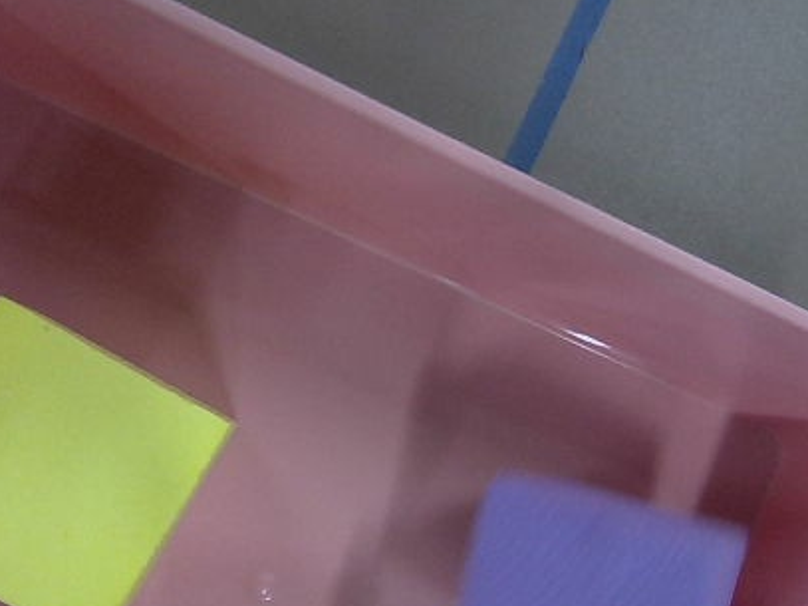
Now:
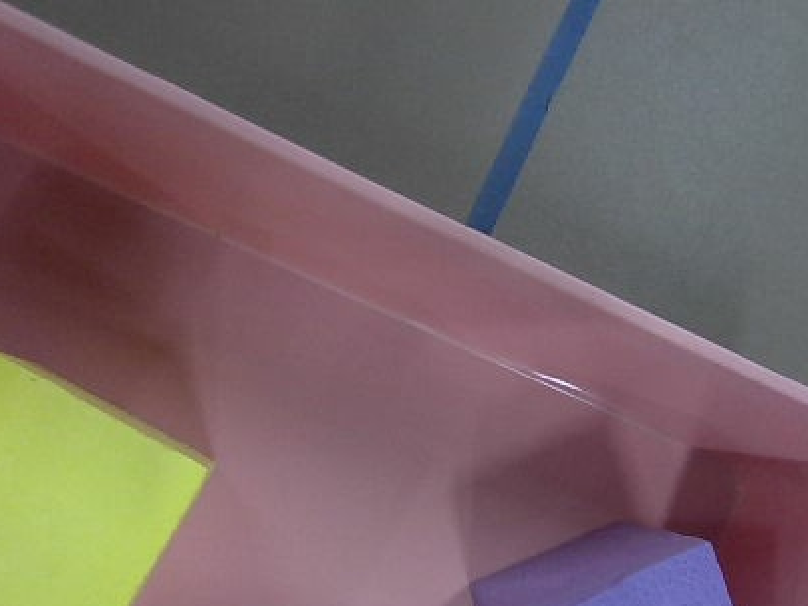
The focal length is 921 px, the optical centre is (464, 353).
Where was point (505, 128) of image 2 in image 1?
[537, 77]
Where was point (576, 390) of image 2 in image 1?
[608, 348]
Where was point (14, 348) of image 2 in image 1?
[27, 297]
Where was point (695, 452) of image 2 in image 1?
[732, 417]
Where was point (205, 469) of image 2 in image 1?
[226, 426]
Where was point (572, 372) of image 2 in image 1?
[605, 327]
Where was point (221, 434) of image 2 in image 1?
[242, 391]
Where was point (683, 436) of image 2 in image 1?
[722, 400]
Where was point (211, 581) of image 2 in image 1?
[231, 545]
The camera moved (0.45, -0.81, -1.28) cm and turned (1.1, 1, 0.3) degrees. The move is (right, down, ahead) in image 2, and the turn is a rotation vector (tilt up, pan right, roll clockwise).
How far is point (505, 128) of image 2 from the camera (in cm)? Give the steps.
In image 1: (537, 77)
Lens distortion: small
Without the rotation = (537, 77) rotated by (-1.1, -1, -0.3) degrees = (519, 96)
Shift in y = 96 - 128 = -32 px
Pixels from centre = 96 - 353 = -257 px
Depth = (focal length × move down - pixels from centre × move ahead) / shift = (921 × (-0.81) - (-257) × (-1.28)) / (-32) = (-746.01 - 328.96) / (-32) = -1074.97 / (-32) = 33.6 cm
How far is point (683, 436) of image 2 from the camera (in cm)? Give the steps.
In image 1: (722, 400)
Lens distortion: small
Without the rotation = (722, 400) rotated by (-1.1, -1, -0.3) degrees = (705, 416)
Shift in x = 705 - 683 = 22 px
Pixels from centre = 705 - 464 = 241 px
Depth = (focal length × move right - pixels from centre × move ahead) / shift = (921 × 0.45 - 241 × (-1.28)) / 22 = (414.45 - (-308.48)) / 22 = 722.93 / 22 = 32.9 cm
